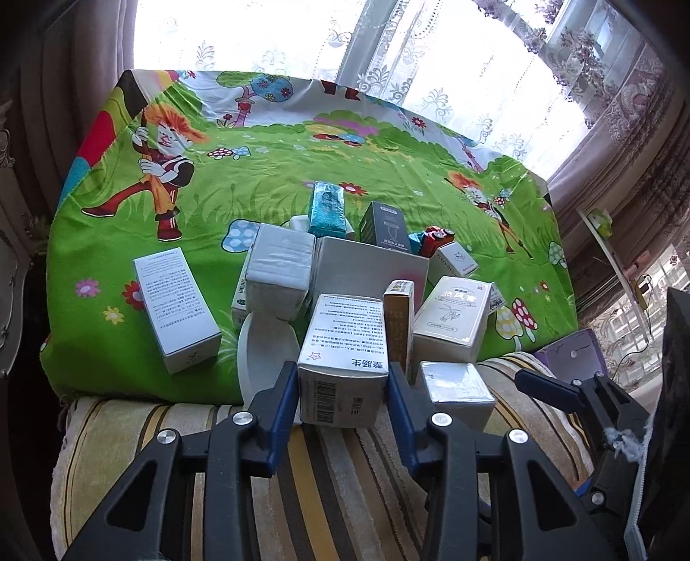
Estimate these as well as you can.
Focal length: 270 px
[request] Using depth, how far is point (163, 363) from point (445, 361)?
[reply] 20.1 centimetres
[request] What's the camera's distance to point (261, 102)?
[reply] 41.9 centimetres
[request] How far would I have to move to get from point (182, 424) to point (380, 434) in a straight line?
[reply] 11.8 centimetres
[request] Could you check which is nearer to the camera, point (445, 361) or point (182, 424)?
[reply] point (182, 424)
[request] Point (220, 417) is less than 8 centimetres from camera, true? True or false?
[reply] false
[request] Along the viewing direction, how far away is point (163, 363)?
[reply] 15.6 centimetres
[request] I want to know how far point (380, 434) is from the camera.
[reply] 13.9 centimetres
